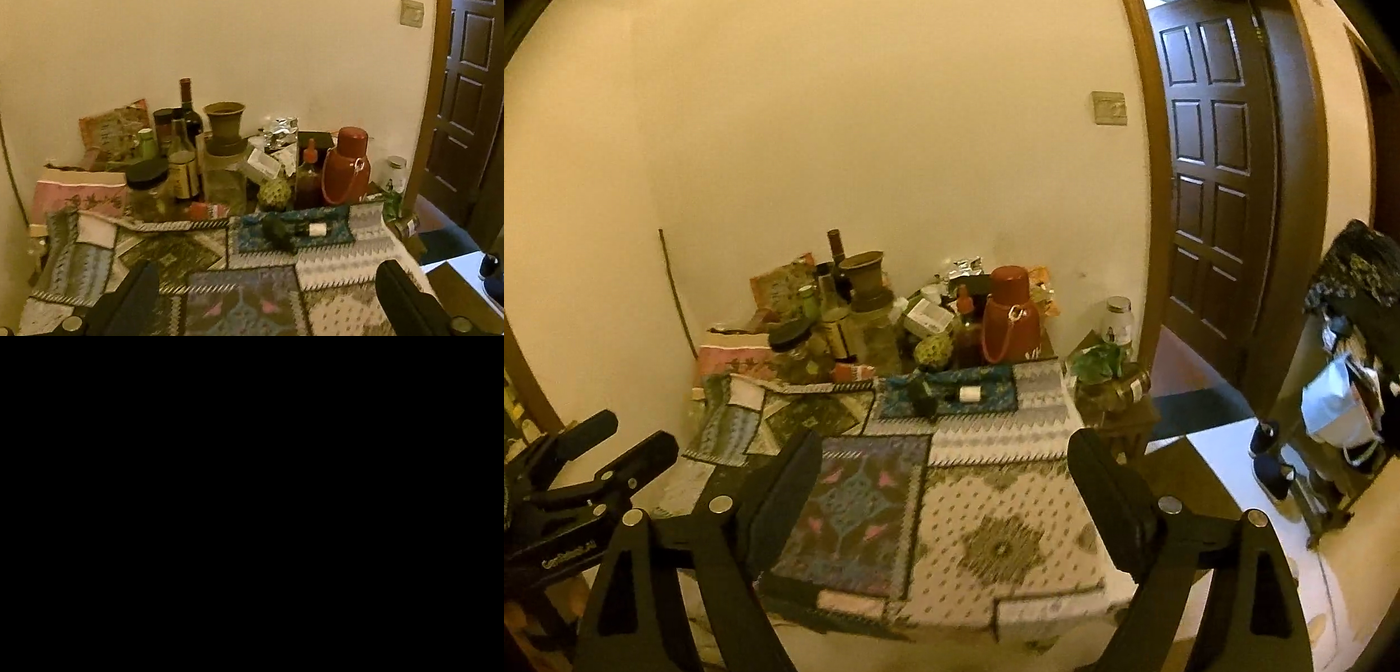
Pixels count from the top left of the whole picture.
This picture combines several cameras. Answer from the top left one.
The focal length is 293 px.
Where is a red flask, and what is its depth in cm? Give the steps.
Pixel: (346, 168)
Edge pixels: (346, 127), (346, 203)
Size in the image = 203 - 127 = 76 px
Actual size: about 15.8 cm
Distance from the camera = focal length * actual size / size in the image = 293 * 15.8 / 76 = 60.9 cm
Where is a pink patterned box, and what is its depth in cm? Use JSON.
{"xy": [77, 194], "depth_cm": 57.5}
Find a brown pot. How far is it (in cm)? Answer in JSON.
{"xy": [224, 126], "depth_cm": 56.0}
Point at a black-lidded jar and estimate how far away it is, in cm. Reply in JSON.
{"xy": [146, 187], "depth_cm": 51.2}
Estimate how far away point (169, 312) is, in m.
0.423
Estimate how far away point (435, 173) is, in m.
1.797
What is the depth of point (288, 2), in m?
0.682
